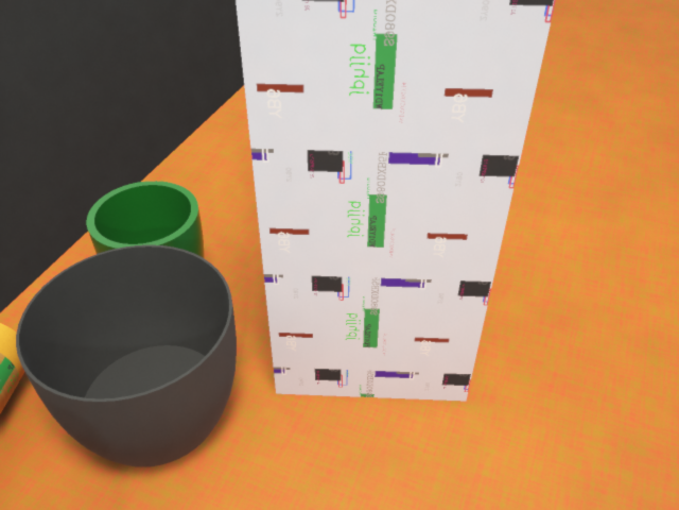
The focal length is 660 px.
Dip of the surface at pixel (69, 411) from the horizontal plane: 89°
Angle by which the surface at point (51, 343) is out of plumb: 5°
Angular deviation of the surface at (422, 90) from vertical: 0°
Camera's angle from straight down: 48°
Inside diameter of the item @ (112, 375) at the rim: 9.4 centimetres
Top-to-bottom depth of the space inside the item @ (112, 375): 6.7 centimetres
